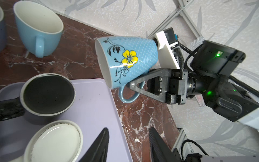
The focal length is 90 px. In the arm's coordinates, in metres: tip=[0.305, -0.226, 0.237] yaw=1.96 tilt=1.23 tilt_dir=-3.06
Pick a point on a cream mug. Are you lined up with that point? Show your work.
Cream mug: at (56, 141)
Spot straight below the gripper: (80, 143)
Offset right in the image ≈ -0.041 m
Offset up in the image ≈ 0.001 m
Image right, in the arm's axes = (cos(yaw), sin(yaw)) = (cos(1.96), sin(1.96)) = (-0.379, 0.925)
Image up, in the arm's axes = (-sin(yaw), cos(yaw)) = (-0.925, -0.379)
Move = offset right × image right + offset up × image up = -0.041 × (-0.379, 0.925) + 0.001 × (-0.925, -0.379) = (0.015, -0.038) m
Target = tip + move = (0.305, -0.226) + (0.015, -0.038) = (0.320, -0.264) m
Length of the move = √(0.015² + (-0.038)²) = 0.041 m
Lined up (within 0.02 m)? 0.041 ≥ 0.02, so no
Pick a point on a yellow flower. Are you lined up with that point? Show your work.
Yellow flower: at (128, 61)
Spot straight below the gripper: (80, 143)
Offset right in the image ≈ -0.006 m, after correcting for the viewing angle (in raw pixels, the point is right of the landing spot)
Offset up in the image ≈ 0.087 m
Image right, in the arm's axes = (cos(yaw), sin(yaw)) = (cos(1.96), sin(1.96)) = (-0.379, 0.925)
Image up, in the arm's axes = (-sin(yaw), cos(yaw)) = (-0.925, -0.379)
Move = offset right × image right + offset up × image up = -0.006 × (-0.379, 0.925) + 0.087 × (-0.925, -0.379) = (-0.078, -0.039) m
Target = tip + move = (0.305, -0.226) + (-0.078, -0.039) = (0.227, -0.265) m
Length of the move = √((-0.078)² + (-0.039)²) = 0.087 m
Lined up (within 0.02 m)? 0.087 ≥ 0.02, so no
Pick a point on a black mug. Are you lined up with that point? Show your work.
Black mug: at (47, 93)
Spot straight below the gripper: (80, 143)
Offset right in the image ≈ -0.084 m
Offset up in the image ≈ 0.068 m
Image right, in the arm's axes = (cos(yaw), sin(yaw)) = (cos(1.96), sin(1.96)) = (-0.379, 0.925)
Image up, in the arm's axes = (-sin(yaw), cos(yaw)) = (-0.925, -0.379)
Move = offset right × image right + offset up × image up = -0.084 × (-0.379, 0.925) + 0.068 × (-0.925, -0.379) = (-0.031, -0.103) m
Target = tip + move = (0.305, -0.226) + (-0.031, -0.103) = (0.274, -0.329) m
Length of the move = √((-0.031)² + (-0.103)²) = 0.108 m
Lined up (within 0.02 m)? 0.108 ≥ 0.02, so no
